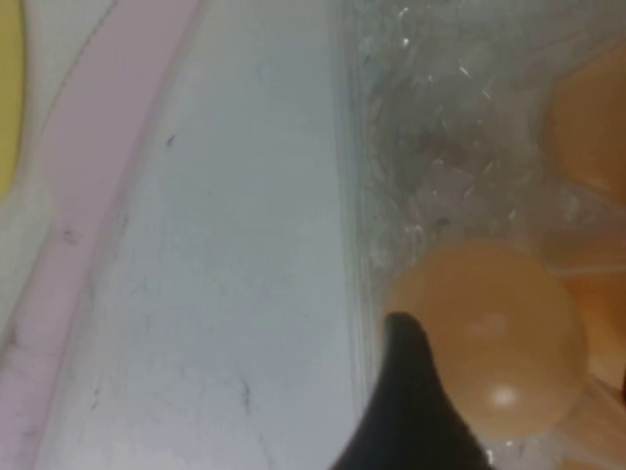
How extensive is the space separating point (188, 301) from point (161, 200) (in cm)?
2.9

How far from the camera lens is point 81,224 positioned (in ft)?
0.53

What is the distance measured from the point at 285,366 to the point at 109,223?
6.4 cm

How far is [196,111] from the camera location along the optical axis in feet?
0.53

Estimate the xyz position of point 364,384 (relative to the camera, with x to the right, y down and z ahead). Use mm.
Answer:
(18, 43, 177)

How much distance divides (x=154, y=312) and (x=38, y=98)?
0.07m

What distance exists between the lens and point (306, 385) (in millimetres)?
175

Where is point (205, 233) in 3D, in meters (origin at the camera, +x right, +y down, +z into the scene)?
(-0.028, -0.002, 0.167)

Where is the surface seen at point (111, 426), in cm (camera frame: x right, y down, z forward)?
(-5.5, 5.2, 16.9)

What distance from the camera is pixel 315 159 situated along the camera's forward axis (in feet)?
0.55

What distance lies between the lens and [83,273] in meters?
0.16

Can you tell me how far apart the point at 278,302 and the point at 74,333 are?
0.06m

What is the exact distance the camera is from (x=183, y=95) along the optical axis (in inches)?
6.37

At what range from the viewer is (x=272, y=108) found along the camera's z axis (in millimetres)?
165

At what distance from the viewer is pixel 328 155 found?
0.17m

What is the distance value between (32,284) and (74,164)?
35mm

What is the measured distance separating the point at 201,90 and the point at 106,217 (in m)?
0.04

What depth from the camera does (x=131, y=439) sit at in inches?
6.76
